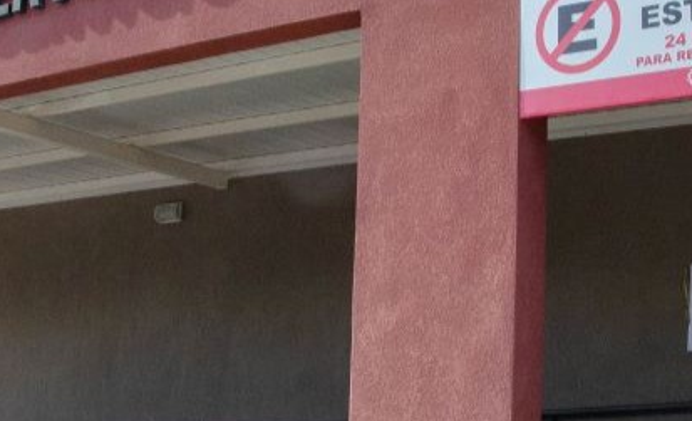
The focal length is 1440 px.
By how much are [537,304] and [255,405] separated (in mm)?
6144

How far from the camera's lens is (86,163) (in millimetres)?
12472

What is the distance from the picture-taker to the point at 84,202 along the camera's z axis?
13646 mm

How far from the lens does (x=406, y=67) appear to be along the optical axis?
6.51 meters

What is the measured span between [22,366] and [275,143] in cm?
405

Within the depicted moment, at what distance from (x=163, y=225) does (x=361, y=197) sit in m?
6.61

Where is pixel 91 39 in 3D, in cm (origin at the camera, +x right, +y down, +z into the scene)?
(-140, -94, 791)

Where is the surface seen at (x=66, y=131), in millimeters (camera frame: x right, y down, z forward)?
(-2080, -585, 10675)

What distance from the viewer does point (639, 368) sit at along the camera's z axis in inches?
387

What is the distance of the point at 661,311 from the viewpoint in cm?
982

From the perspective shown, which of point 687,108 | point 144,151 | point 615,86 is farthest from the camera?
point 144,151

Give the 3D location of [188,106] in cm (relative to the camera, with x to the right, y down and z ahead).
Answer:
(-112, -74, 1020)

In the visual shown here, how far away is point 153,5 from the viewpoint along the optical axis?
761 centimetres

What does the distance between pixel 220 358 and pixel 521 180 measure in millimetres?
6610

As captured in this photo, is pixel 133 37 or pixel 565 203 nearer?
pixel 133 37

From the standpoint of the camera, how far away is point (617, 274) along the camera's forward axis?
10056 mm

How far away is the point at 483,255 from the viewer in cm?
609

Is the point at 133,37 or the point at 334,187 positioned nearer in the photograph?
the point at 133,37

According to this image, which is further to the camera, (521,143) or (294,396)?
(294,396)

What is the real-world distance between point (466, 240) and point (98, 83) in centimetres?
404

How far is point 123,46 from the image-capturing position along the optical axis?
772cm

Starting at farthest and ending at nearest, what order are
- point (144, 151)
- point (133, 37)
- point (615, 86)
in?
point (144, 151) → point (133, 37) → point (615, 86)

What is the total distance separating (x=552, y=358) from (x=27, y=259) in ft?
19.5
